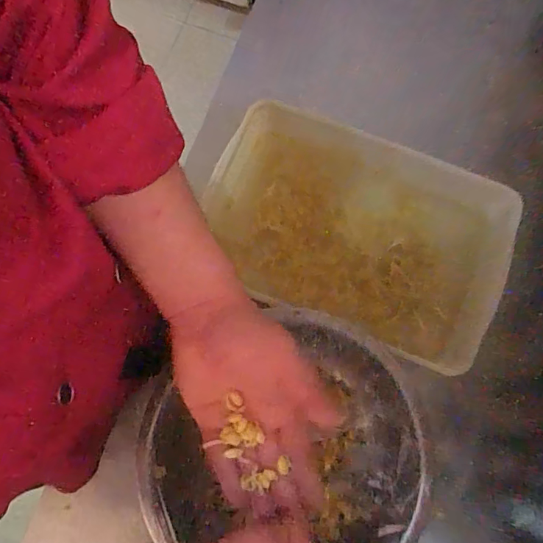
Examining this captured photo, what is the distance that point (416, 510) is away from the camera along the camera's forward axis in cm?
42.2

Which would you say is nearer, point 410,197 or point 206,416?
point 206,416

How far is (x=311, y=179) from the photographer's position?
21.18 inches

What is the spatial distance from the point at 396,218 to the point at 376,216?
0.075 ft

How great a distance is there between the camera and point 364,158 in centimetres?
52.5

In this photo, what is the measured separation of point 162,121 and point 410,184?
310mm

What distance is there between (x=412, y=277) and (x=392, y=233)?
55 mm

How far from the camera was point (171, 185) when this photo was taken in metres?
0.33

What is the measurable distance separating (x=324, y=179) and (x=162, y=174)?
0.852 feet

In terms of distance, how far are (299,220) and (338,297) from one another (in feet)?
0.34

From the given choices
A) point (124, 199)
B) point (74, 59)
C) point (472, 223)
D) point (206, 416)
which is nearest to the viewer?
point (74, 59)

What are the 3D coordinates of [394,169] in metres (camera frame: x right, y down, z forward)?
(0.140, -0.115, 0.523)

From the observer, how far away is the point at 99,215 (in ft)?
1.02

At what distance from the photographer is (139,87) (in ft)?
0.99

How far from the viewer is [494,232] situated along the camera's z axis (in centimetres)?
50.0

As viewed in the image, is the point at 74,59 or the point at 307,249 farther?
the point at 307,249

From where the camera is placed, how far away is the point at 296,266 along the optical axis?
0.55 meters

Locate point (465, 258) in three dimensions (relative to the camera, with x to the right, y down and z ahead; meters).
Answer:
(0.217, -0.014, 0.516)

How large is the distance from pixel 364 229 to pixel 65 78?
1.211ft

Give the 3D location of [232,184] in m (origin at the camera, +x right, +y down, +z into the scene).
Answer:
(-0.046, -0.101, 0.537)

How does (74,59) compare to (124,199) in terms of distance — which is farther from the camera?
(124,199)

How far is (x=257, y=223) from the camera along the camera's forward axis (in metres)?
0.55

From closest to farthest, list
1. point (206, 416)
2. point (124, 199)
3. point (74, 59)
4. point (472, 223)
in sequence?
point (74, 59), point (124, 199), point (206, 416), point (472, 223)
